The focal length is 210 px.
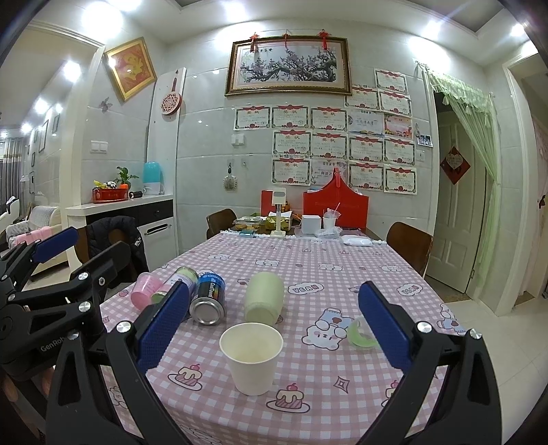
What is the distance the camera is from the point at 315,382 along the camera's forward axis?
0.234 meters

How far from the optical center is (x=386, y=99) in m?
1.230

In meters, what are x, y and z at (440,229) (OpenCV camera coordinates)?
(1.941, 0.069, 1.887)

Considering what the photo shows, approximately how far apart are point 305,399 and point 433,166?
1733mm

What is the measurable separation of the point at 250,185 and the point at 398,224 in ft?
3.436

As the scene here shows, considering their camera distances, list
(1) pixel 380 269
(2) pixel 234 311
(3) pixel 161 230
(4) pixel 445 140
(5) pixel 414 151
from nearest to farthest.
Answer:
1. (2) pixel 234 311
2. (1) pixel 380 269
3. (5) pixel 414 151
4. (3) pixel 161 230
5. (4) pixel 445 140

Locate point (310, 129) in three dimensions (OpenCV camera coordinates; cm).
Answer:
(26.9, -67.1, 139.1)

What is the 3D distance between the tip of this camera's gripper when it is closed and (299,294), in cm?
40.0

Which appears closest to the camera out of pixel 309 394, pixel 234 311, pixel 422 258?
pixel 309 394

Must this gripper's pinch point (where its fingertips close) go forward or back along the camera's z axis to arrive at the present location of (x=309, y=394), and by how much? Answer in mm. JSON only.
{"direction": "forward", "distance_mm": 83}

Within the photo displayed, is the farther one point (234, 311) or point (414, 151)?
point (414, 151)

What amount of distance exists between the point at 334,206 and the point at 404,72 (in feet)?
4.371

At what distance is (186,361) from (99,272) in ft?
0.818

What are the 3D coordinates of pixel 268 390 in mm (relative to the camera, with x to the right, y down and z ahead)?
(-6, 226, 220)

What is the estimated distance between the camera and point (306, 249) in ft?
2.796

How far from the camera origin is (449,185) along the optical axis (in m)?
1.725

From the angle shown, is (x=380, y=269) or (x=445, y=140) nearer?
(x=380, y=269)

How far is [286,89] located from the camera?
1.343 meters

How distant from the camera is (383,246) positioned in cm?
87.5

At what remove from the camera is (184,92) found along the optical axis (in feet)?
4.894

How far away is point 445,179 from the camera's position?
5.821ft

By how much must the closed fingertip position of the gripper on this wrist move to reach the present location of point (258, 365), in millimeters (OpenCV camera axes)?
(-17, 111, 56)

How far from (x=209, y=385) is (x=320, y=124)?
1.542 meters

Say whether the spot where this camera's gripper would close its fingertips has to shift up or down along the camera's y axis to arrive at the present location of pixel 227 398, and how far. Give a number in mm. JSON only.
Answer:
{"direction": "down", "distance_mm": 192}

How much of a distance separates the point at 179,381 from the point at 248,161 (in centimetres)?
146.7

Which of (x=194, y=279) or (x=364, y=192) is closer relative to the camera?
(x=194, y=279)

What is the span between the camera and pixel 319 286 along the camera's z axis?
0.535 meters
